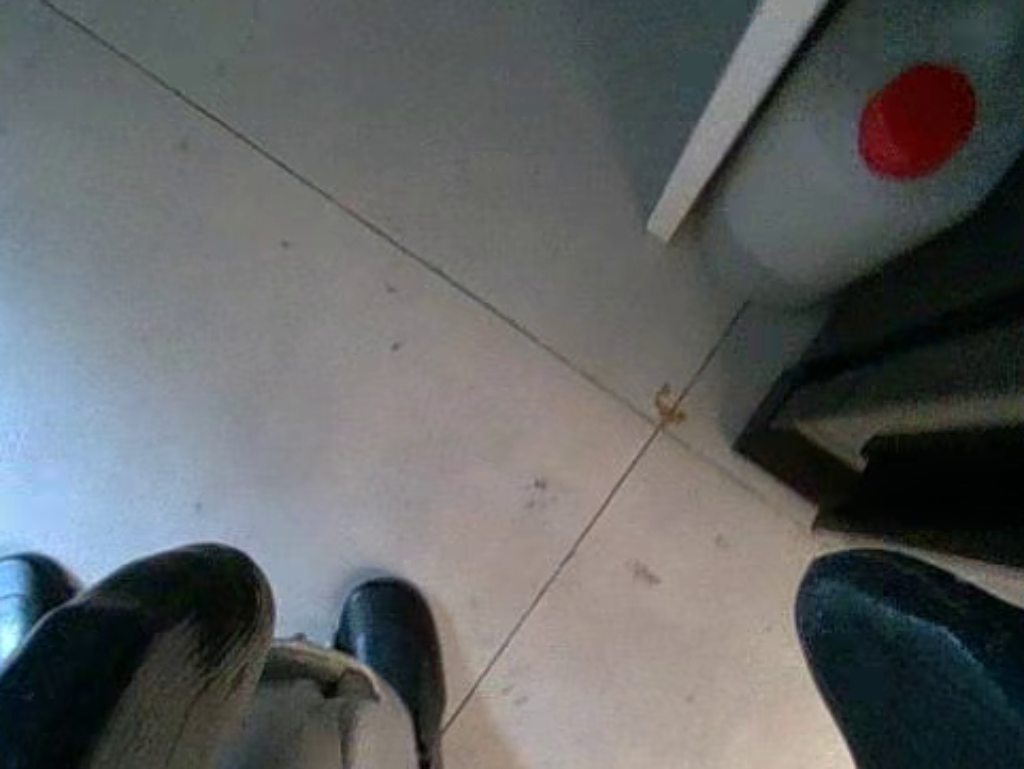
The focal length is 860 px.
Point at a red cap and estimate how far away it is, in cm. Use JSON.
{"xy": [914, 116], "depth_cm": 39.6}
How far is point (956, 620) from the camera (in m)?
0.07
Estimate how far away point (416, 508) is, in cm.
62.7
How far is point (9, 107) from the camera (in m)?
0.63
